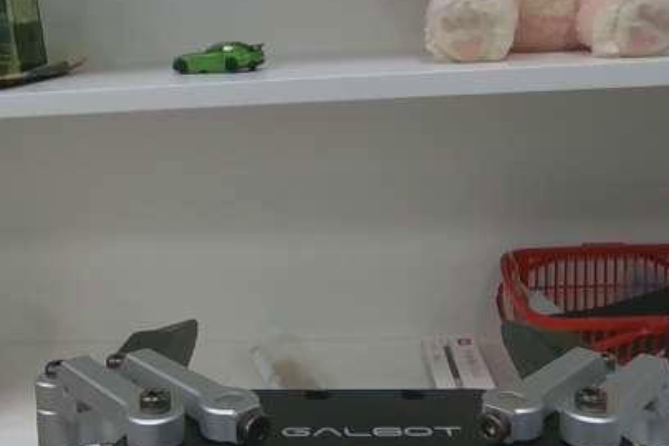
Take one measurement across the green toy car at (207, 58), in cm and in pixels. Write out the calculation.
Actual span ≈ 8.2 cm
Endpoints: (172, 60), (263, 56)
Span in pixels = √((263 - 172)² + (60 - 56)²) = 91 px
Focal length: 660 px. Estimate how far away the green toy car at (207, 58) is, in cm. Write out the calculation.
Distance from the camera = focal length · actual span / span in pixels = 660 · 8.2 / 91 = 59.5 cm
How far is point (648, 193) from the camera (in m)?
0.721
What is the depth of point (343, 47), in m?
0.703
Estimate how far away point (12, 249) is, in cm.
80.0
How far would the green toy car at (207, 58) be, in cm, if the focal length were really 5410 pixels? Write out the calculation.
Distance from the camera = focal length · actual span / span in pixels = 5410 · 8.2 / 91 = 487.5 cm
